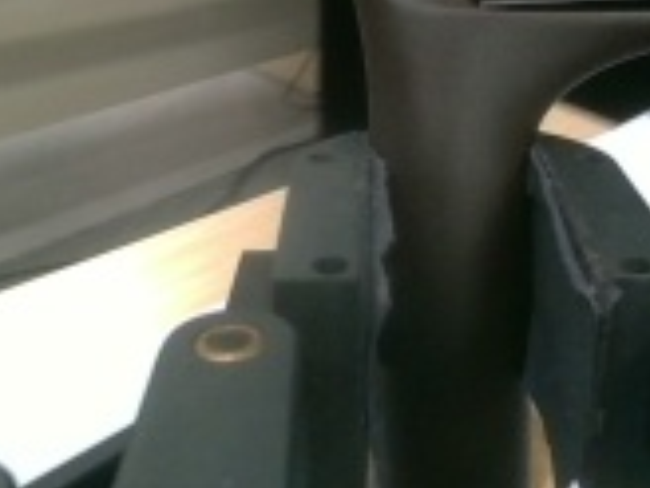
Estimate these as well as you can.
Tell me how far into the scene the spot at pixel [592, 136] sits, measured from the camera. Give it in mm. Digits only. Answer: 592
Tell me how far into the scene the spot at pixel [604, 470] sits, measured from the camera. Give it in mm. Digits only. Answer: 82
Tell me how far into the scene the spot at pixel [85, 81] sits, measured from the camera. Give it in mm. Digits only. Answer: 1512
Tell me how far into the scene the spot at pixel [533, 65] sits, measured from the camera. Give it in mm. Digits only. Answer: 90
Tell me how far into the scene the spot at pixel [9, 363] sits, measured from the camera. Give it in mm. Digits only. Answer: 402
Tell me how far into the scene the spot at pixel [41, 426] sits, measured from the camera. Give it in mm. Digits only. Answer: 346
